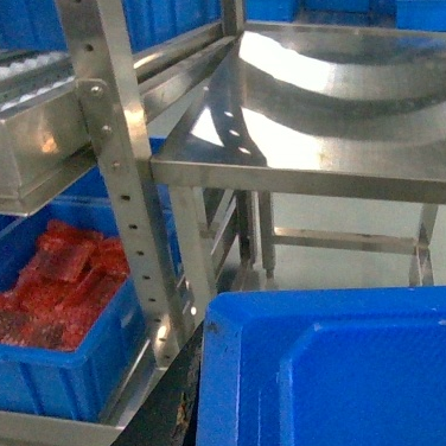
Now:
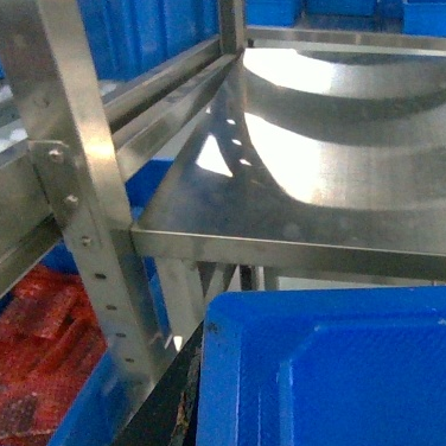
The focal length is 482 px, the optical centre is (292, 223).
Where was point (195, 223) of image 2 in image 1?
[202, 156]
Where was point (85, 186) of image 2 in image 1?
[118, 119]
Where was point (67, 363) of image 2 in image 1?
[88, 299]
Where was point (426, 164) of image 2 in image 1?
[394, 119]
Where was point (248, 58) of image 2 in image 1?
[246, 38]
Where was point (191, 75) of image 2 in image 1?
[197, 49]
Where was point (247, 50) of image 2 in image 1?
[246, 32]
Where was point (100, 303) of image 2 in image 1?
[124, 222]
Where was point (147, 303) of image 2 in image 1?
[161, 228]
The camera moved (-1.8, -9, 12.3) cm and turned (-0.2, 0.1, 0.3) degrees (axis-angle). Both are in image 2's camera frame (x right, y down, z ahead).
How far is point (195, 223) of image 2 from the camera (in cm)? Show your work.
Match in image 1: (202, 156)
Lens distortion: small
Without the rotation = (202, 156) rotated by (0.2, -0.1, -0.3) degrees = (201, 155)
Shift in y = 155 − 223 = -68 px
Pixels from centre = 155 − 223 = -68 px
Depth = (focal length × move down − pixels from centre × move ahead) / shift = (482 × (-9) − (-68) × 12.3) / (-68) = (-4338 − (-836.4)) / (-68) = -3501.6 / (-68) = 51.5 cm
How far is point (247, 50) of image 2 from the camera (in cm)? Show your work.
Match in image 1: (246, 32)
Lens distortion: small
Without the rotation = (246, 32) rotated by (0.2, -0.1, -0.3) degrees = (244, 30)
Shift in y = 30 − 50 = -20 px
Pixels from centre = 30 − 223 = -193 px
Depth = (focal length × move down − pixels from centre × move ahead) / shift = (482 × (-9) − (-193) × 12.3) / (-20) = (-4338 − (-2373.9)) / (-20) = -1964.1 / (-20) = 98.2 cm
